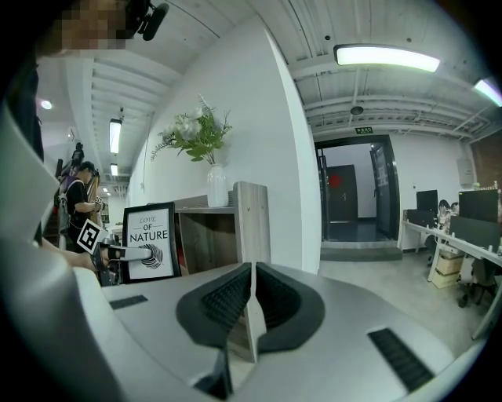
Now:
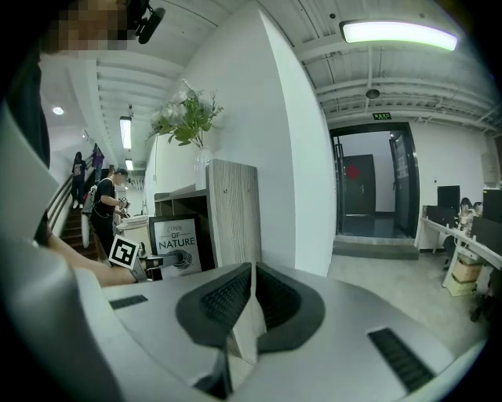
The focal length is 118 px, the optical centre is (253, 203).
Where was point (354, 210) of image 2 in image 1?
[338, 217]
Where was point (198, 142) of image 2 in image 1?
[209, 158]
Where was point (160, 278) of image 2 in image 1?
hidden
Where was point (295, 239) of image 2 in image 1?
[302, 248]
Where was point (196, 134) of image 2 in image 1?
[209, 151]
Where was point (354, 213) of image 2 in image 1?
[338, 220]
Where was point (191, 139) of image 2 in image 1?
[203, 155]
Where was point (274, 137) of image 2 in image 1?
[283, 161]
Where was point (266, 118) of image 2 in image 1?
[276, 144]
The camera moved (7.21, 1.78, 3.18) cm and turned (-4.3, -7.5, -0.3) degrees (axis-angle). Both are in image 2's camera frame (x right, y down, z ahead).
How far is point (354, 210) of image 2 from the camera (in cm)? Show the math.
In image 1: (338, 217)
Lens distortion: too large to triangulate
Depth ≈ 229.6 cm
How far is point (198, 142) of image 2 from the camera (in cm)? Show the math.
In image 1: (209, 158)
Lens distortion: too large to triangulate
Depth ≈ 30.3 cm
